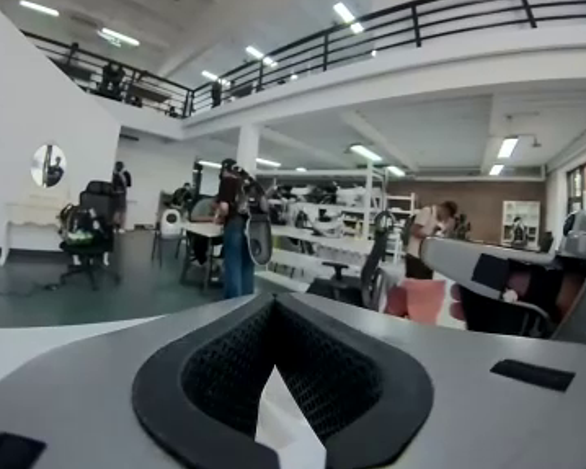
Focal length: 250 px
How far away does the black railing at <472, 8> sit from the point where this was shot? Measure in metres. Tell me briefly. That's 1.70 m.
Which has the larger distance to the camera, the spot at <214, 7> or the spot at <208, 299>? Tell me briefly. The spot at <214, 7> is further away.
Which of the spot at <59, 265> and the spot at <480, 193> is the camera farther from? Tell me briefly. the spot at <480, 193>
